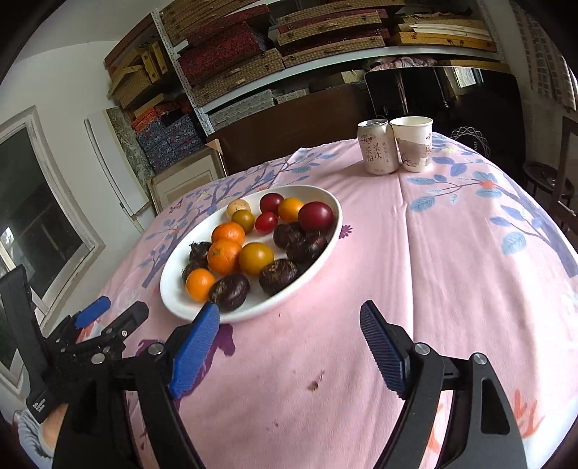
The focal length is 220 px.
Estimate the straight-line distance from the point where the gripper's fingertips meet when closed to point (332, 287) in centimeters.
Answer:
9.3

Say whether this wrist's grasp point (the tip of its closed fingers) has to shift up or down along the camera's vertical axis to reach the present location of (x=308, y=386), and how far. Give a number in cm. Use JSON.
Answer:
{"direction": "down", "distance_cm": 7.1}

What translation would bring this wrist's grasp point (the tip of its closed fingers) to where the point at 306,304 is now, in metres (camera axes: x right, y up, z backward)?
(0.014, -0.020, -0.080)

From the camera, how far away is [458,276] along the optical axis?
0.515 ft

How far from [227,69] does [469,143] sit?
1310 mm

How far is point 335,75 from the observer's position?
89.9 cm

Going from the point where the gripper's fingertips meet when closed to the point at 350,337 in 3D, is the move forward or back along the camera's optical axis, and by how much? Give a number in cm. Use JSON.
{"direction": "forward", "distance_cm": 3.7}

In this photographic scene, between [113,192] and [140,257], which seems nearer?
[140,257]

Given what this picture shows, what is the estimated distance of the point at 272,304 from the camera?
0.585 ft

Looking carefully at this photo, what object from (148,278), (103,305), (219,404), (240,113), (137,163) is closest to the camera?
(219,404)

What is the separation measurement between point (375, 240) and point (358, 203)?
3.42 inches

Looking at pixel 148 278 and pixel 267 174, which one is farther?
pixel 267 174

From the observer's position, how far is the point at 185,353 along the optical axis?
0.07 m

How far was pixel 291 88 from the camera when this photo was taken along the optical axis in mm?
1063

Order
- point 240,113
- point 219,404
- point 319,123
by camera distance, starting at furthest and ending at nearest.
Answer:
point 240,113 > point 319,123 > point 219,404

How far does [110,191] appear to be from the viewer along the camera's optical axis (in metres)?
1.07

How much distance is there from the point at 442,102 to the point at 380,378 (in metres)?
2.64

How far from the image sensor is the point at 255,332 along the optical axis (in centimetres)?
20.4

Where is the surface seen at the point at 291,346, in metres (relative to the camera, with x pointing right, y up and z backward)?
(0.001, -0.087, -0.180)

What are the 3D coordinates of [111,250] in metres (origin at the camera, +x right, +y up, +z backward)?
(-1.131, -0.029, -1.070)

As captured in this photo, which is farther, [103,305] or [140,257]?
[140,257]

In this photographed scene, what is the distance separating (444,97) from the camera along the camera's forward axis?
150.7 centimetres

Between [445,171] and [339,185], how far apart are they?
0.19 m

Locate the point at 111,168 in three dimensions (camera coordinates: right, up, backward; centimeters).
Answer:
(-120.0, 52.2, -106.6)

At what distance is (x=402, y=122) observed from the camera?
0.999 feet

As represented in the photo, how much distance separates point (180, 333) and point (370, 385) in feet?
0.42

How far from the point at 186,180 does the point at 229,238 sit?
1.20 meters
